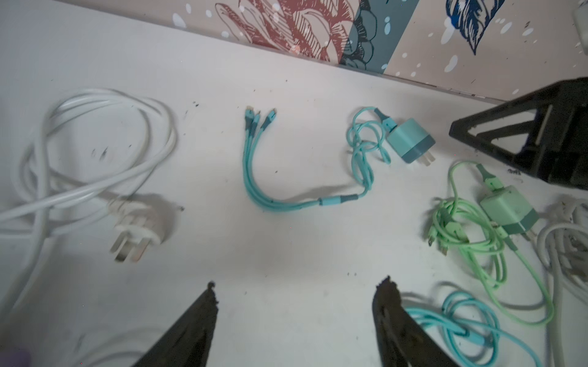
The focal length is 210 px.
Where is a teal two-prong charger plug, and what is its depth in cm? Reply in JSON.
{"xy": [409, 139], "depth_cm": 26.6}
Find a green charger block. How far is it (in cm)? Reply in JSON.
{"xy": [507, 207], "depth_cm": 24.6}
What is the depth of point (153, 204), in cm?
19.8
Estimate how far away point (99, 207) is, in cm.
18.8
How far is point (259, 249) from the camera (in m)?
0.20
